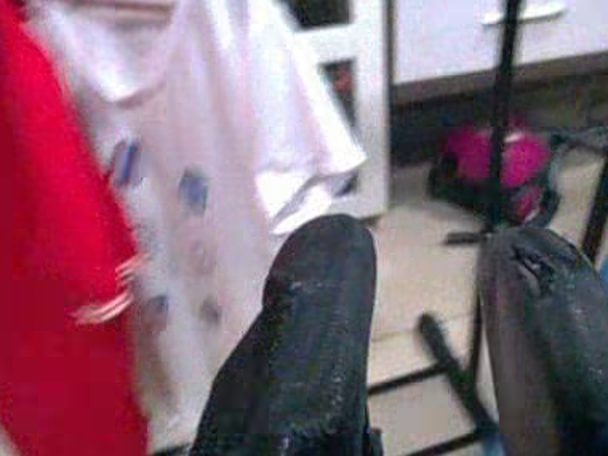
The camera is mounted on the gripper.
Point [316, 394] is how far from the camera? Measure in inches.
Close to 2.5 in.
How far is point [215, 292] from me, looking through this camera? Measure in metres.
Maybe 0.702 m.
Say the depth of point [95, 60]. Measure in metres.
The camera is 0.616 m from point [95, 60].
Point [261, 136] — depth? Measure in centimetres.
Depth: 54.4 cm.
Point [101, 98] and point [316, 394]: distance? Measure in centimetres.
Estimated: 61.7 cm.
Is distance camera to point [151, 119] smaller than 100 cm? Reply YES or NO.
YES
